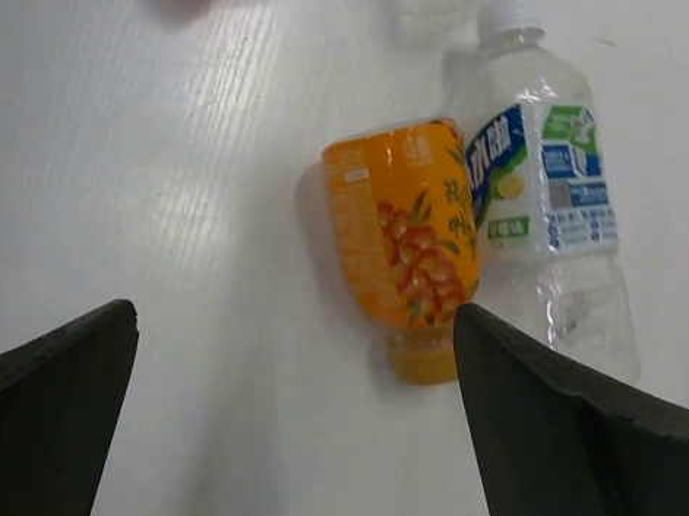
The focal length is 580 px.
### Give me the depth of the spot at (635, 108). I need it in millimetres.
roughly 365 mm

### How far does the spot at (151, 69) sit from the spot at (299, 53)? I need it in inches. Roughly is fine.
roughly 3 in

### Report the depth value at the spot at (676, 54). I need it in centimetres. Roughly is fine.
roughly 38 cm

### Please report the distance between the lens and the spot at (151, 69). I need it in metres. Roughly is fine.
roughly 0.26 m

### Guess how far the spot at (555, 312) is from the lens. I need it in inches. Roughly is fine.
roughly 10 in

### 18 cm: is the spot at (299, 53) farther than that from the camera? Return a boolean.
true

